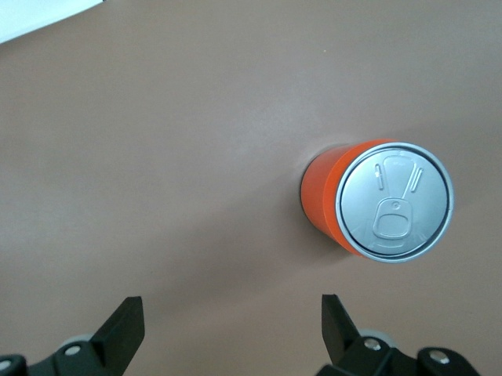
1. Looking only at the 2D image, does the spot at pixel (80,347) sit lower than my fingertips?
Yes.
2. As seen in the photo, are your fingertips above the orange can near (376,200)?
No.
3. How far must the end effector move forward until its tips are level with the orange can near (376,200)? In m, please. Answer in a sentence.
The axial distance from the jaws to the orange can near (376,200) is 0.250 m.
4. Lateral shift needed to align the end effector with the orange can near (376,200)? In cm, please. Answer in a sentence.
I need to move sideways to line up with the orange can near (376,200), and the move is 18.2 cm right.
